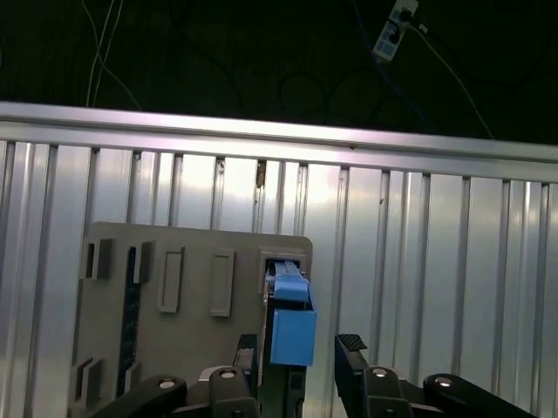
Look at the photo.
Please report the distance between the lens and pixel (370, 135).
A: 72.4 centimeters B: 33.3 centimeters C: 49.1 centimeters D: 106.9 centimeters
B
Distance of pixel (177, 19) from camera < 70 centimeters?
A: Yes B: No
B
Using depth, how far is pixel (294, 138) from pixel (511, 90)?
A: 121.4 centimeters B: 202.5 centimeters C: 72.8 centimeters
A
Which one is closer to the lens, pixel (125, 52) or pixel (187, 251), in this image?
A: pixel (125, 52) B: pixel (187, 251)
B
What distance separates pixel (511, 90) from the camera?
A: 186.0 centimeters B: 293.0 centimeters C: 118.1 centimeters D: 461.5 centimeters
C
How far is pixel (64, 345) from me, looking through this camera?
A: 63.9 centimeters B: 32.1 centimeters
B
